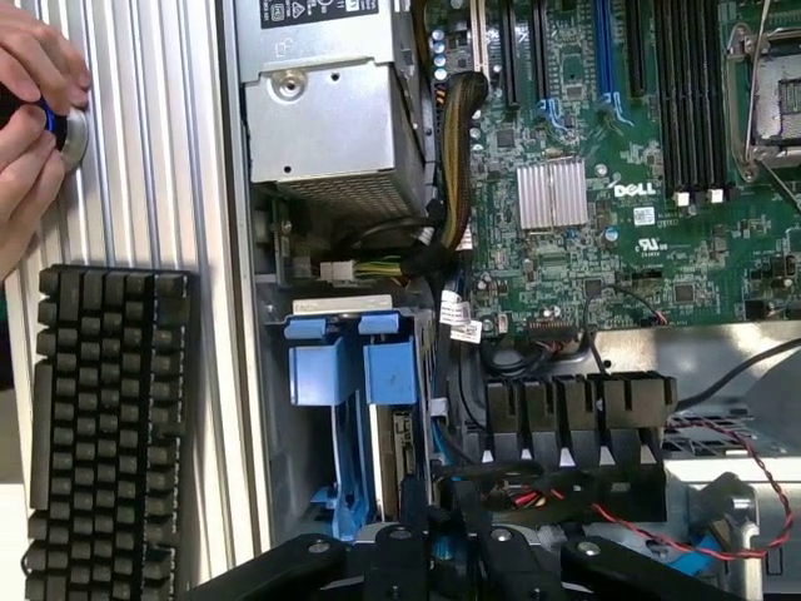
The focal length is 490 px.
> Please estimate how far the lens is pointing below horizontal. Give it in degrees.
81
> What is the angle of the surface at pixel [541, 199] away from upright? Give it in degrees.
87
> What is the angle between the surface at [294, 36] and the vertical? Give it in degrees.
87
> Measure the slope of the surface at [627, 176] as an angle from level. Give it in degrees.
2
